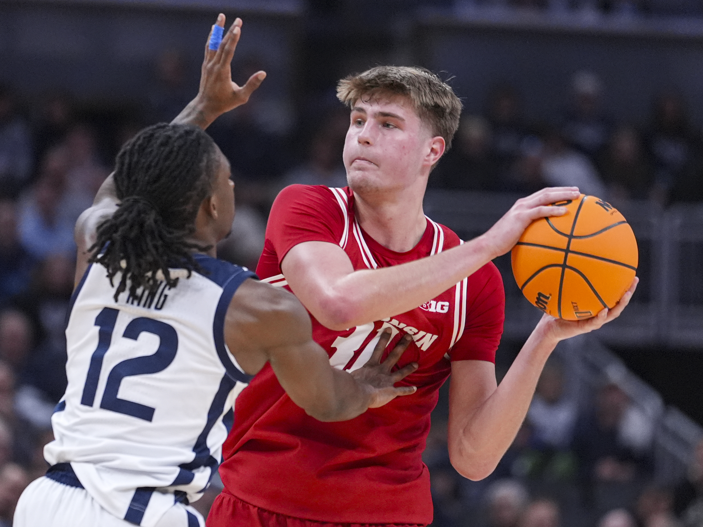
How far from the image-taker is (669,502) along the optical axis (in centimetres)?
2008

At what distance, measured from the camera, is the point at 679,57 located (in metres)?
29.1

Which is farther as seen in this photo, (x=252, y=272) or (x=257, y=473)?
(x=257, y=473)

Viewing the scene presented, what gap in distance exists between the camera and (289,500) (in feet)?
25.4

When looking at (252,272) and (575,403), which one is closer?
(252,272)

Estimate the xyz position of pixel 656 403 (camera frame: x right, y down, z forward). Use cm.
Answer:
(333, 153, 2280)

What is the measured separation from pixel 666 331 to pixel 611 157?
3.07 m

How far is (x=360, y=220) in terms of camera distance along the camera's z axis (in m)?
8.23

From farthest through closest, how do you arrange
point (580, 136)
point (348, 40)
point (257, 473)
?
point (348, 40), point (580, 136), point (257, 473)

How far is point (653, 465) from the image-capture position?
860 inches

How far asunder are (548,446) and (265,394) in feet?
41.6

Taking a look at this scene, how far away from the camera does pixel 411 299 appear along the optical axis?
7.03 m

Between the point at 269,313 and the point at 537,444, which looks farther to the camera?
the point at 537,444

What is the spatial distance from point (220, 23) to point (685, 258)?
1577 cm

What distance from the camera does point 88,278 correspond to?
6.80m

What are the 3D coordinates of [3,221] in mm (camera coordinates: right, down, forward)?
(-3227, -390, 19322)

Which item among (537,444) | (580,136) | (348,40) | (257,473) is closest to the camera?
(257,473)

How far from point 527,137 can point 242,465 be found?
18636 mm

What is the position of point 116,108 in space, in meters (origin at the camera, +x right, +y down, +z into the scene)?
(-2.95, -1.95, 26.09)

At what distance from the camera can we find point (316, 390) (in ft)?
22.3

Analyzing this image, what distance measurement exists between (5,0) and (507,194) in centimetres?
719

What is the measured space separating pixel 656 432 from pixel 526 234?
1484 centimetres

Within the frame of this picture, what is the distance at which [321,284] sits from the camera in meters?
7.10
